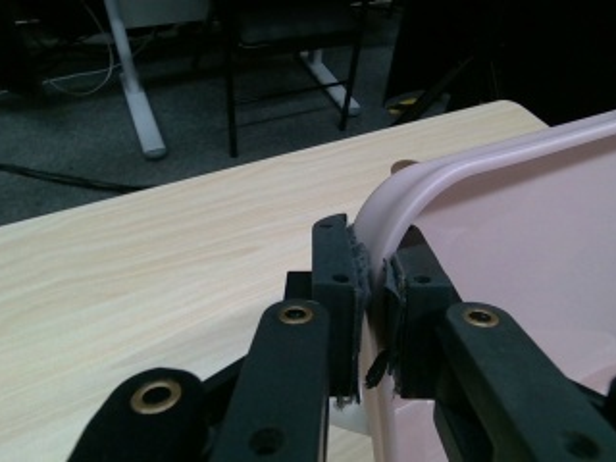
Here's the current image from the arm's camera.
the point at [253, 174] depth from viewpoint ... 46.4 centimeters
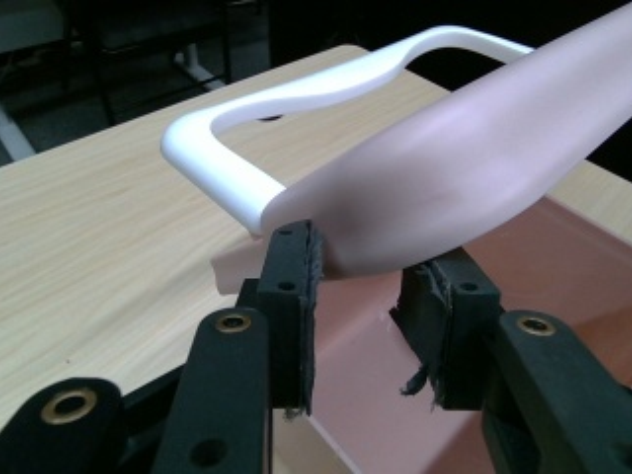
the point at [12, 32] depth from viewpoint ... 135.7 centimeters
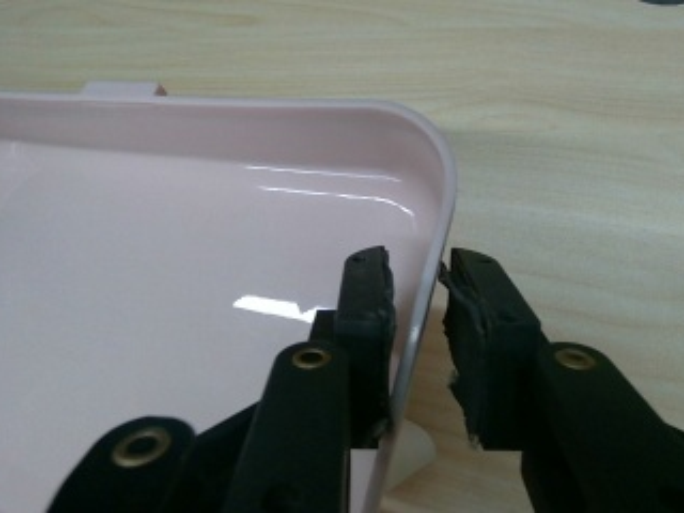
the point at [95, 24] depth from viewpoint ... 32.7 centimeters
